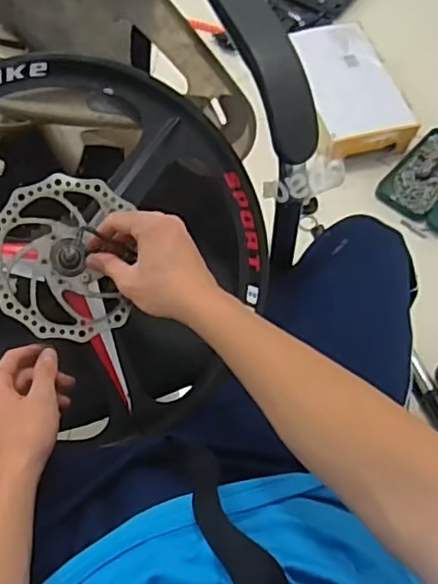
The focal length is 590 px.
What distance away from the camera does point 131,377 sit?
607 millimetres

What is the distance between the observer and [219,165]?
2.130ft

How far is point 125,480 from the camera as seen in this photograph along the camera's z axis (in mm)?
492

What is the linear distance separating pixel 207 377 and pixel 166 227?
0.604 ft

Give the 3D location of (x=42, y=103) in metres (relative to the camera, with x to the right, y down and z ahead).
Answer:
(-0.188, -0.197, 0.631)

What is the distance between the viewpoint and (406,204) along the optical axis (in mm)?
1371

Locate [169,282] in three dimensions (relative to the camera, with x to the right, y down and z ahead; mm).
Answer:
(-42, -7, 489)

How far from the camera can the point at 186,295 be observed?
1.584 feet

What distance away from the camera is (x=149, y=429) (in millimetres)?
601

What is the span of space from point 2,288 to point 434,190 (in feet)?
3.608

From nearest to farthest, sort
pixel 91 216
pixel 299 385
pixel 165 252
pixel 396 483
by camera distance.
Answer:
pixel 396 483
pixel 299 385
pixel 165 252
pixel 91 216

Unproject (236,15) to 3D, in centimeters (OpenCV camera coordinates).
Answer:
(1.2, -25.7, 60.3)

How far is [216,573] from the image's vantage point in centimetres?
37.1

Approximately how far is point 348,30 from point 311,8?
18.5 centimetres

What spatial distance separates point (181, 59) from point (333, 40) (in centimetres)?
95.2

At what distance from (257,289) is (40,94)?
30.4 cm

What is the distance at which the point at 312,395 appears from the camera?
0.397 metres

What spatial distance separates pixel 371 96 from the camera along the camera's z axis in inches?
54.90

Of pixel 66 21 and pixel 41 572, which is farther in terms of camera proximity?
pixel 66 21

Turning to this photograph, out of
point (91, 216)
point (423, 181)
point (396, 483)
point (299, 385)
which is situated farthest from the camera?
point (423, 181)

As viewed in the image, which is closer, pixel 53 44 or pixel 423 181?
pixel 53 44

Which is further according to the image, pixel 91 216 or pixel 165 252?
pixel 91 216

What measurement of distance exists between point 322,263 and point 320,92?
2.768 ft
